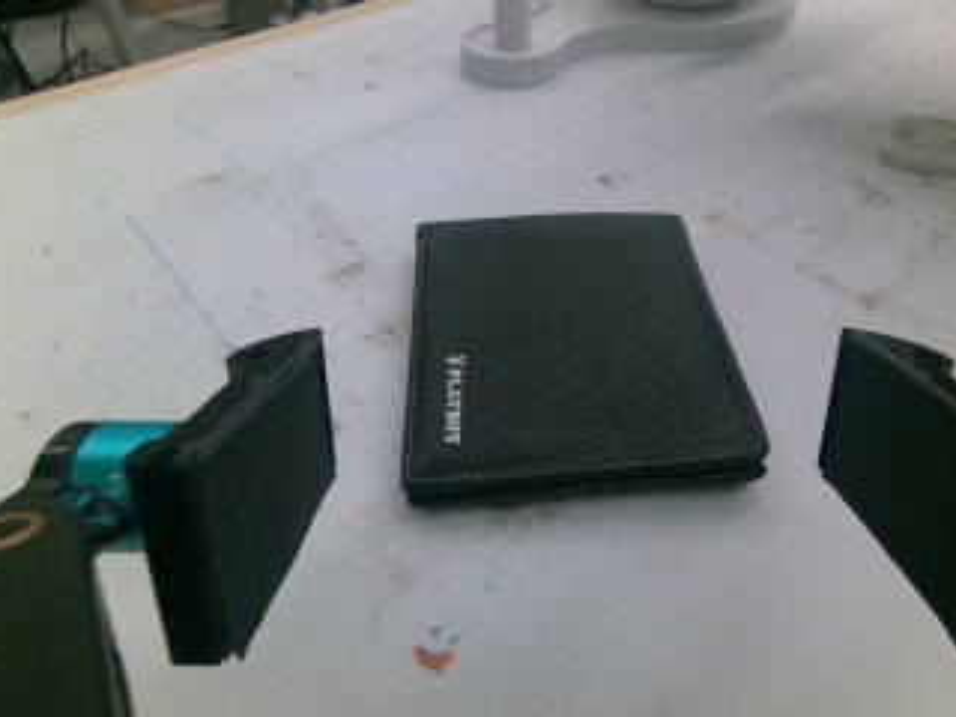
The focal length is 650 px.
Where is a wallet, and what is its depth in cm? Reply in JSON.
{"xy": [575, 351], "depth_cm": 19.9}
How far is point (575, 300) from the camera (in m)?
0.21
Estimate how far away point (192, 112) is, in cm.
34.1
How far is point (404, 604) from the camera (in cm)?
16.0
